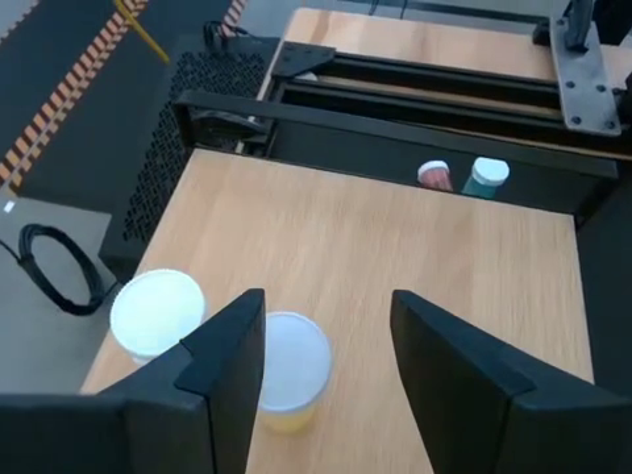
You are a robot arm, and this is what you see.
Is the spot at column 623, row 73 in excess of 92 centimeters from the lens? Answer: no
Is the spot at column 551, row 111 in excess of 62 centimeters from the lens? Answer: no
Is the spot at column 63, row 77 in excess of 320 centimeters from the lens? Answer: no
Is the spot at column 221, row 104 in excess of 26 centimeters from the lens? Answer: no
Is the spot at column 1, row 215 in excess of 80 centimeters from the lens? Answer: yes
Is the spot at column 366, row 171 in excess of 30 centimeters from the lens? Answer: yes
